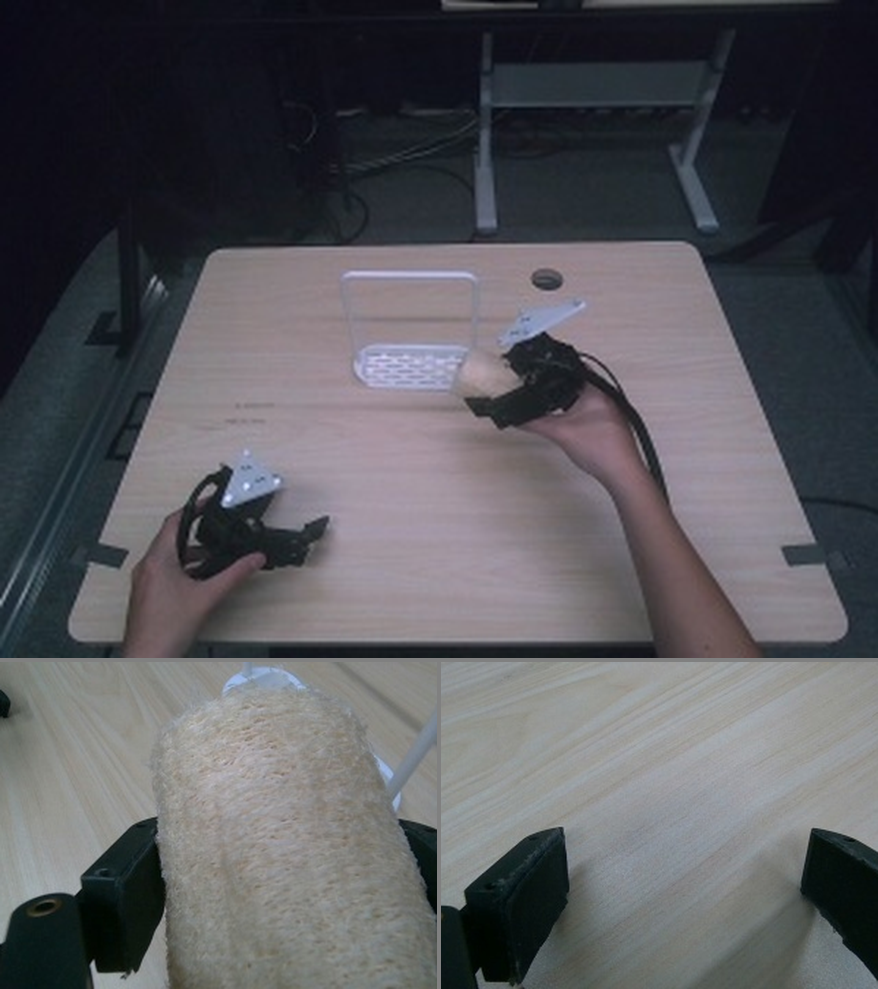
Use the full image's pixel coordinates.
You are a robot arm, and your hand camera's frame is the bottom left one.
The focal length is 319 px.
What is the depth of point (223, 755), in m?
0.07
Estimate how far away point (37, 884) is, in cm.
19.3
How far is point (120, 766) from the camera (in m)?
0.24
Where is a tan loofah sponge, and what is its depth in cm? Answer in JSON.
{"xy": [283, 841], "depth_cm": 6.1}
